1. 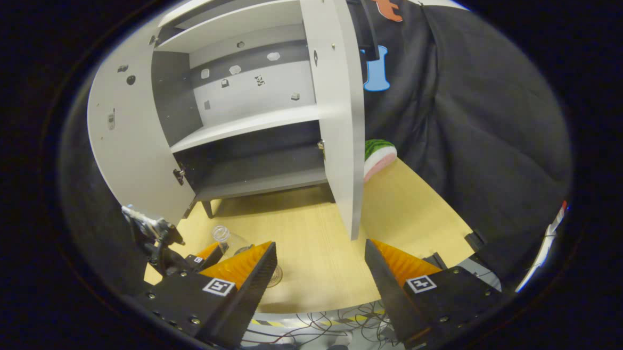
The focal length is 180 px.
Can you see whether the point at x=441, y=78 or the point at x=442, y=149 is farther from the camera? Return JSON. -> {"result": "point at x=442, y=149"}
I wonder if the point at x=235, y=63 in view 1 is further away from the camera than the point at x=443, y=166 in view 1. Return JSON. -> {"result": false}
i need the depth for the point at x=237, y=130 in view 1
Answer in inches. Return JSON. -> {"result_in": 15.9}
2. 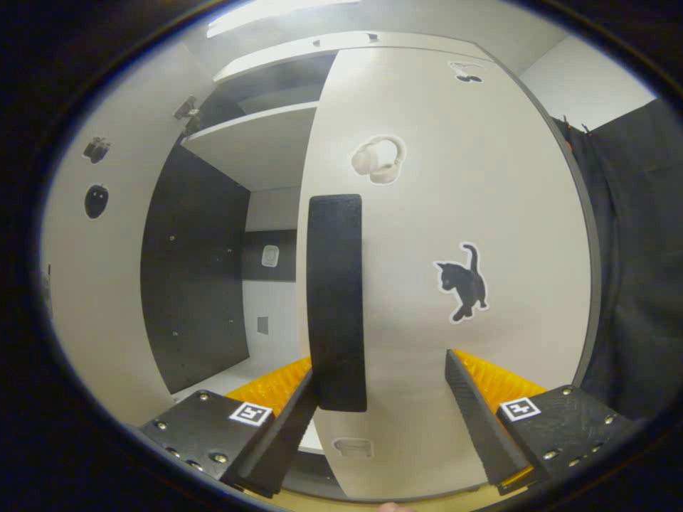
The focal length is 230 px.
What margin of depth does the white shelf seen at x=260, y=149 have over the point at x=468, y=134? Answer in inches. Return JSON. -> {"result_in": 7.0}
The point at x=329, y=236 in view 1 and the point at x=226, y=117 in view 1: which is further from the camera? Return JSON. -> {"result": "point at x=226, y=117 in view 1"}
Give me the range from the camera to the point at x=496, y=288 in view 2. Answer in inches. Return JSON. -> {"result_in": 5.0}
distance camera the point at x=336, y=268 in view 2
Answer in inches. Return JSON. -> {"result_in": 4.5}
